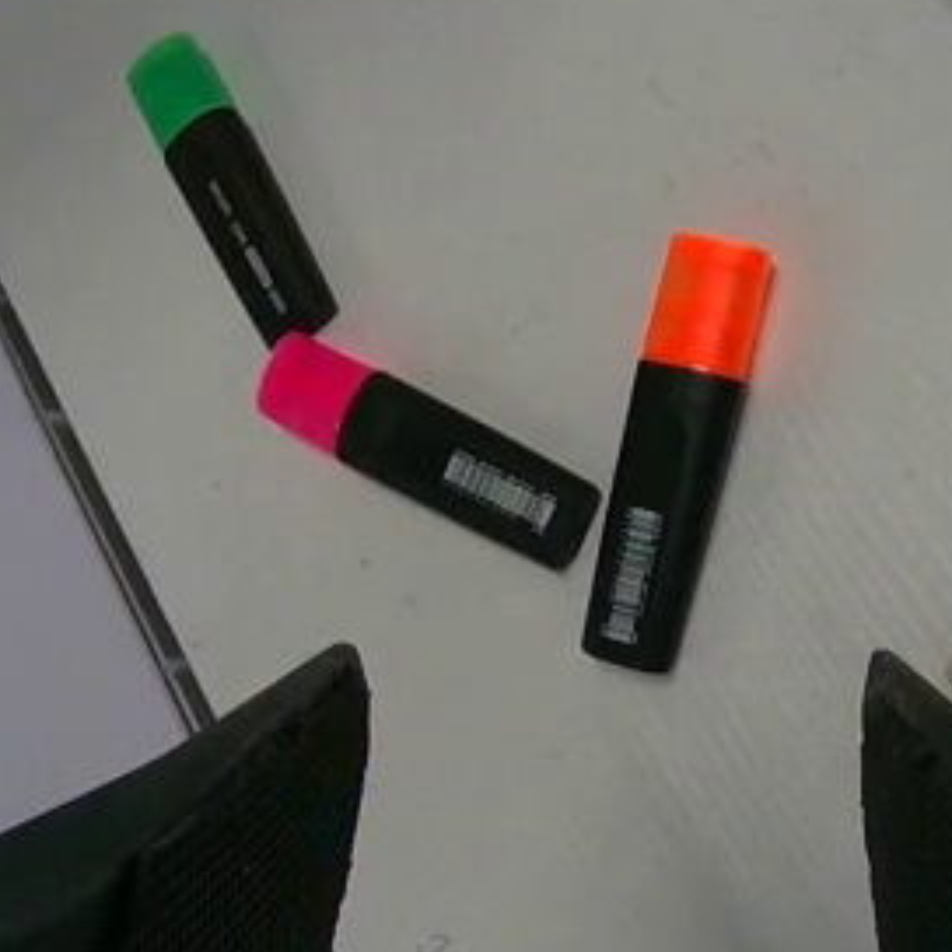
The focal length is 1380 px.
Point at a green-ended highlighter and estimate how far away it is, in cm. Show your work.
Location: (215, 155)
Edge pixels: (193, 208), (271, 169)
Size in pixels = sqrt((271 - 193)^2 + (208 - 169)^2) = 87 px
Real size: about 2.6 cm
Distance from the camera = focal length * real size / size in pixels = 1380 * 2.6 / 87 = 41.2 cm
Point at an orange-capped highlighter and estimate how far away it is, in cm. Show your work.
Location: (687, 400)
Edge pixels: (624, 663), (724, 244)
Size in pixels = sqrt((724 - 624)^2 + (663 - 244)^2) = 431 px
Real size: about 10.3 cm
Distance from the camera = focal length * real size / size in pixels = 1380 * 10.3 / 431 = 33.0 cm
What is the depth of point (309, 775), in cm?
12.4
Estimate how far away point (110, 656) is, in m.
0.414
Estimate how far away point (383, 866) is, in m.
0.368
